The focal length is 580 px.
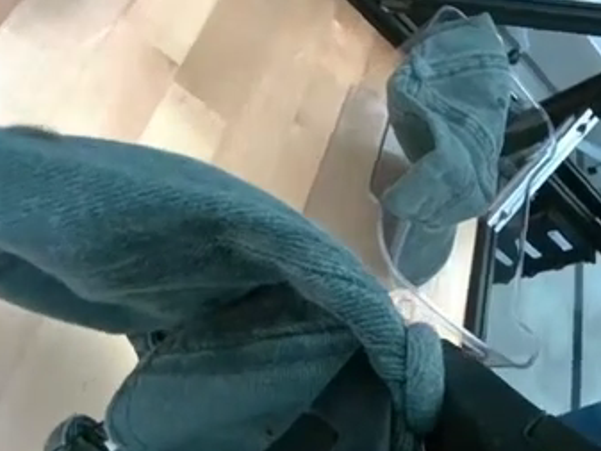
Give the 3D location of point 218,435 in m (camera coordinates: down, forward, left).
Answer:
(0.044, 0.120, 0.017)

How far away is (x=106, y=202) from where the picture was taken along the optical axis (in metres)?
0.096

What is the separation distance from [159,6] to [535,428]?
0.422 m

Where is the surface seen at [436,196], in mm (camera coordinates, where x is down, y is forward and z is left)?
(-18, 365, -87)

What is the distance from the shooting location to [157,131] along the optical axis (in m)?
0.393

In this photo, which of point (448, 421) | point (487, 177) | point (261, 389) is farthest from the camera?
point (487, 177)

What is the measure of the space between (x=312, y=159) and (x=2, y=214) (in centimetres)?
39.0

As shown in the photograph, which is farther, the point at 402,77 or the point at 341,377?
the point at 402,77

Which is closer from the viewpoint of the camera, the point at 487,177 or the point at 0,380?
the point at 0,380

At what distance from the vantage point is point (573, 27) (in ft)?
1.718

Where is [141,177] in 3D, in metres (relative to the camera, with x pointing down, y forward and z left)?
(-0.008, 0.096, 0.025)

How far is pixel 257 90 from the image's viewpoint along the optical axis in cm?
46.2

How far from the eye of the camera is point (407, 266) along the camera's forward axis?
0.442 meters

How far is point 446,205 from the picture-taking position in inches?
15.07

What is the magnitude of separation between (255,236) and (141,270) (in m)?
0.023

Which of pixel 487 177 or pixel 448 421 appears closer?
pixel 448 421

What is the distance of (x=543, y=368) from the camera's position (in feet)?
6.846

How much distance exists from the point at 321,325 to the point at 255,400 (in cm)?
2.3

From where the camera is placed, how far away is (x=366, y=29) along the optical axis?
0.583 m

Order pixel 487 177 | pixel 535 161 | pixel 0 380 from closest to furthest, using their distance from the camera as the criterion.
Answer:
1. pixel 0 380
2. pixel 487 177
3. pixel 535 161

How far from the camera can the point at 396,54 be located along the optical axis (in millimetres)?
602

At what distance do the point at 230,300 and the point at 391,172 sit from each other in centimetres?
44.1

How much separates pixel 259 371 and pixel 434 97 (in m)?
0.327
